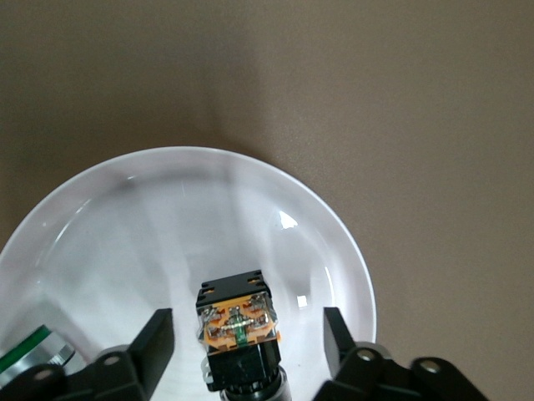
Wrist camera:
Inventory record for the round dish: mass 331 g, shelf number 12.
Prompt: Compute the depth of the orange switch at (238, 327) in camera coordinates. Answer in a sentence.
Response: I'd say 14.5cm.

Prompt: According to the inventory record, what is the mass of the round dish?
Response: The recorded mass of the round dish is 331 g.

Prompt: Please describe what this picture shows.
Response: The picture shows a glossy white plate on a plain brownish surface, with a black, orange and clear electrical-looking component and a partly visible green and silver object over it, and two black gripper fingers at the lower edge.

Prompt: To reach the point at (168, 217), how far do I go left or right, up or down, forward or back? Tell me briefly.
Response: Estimate: 4.0cm left, 5.2cm up and 0.4cm forward.

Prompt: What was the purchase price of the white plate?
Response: The price of the plate cannot be determined from the photo.

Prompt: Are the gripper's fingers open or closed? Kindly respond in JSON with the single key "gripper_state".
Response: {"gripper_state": "open"}

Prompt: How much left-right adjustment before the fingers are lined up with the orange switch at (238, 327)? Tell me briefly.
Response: Best guess: 0.3cm left.

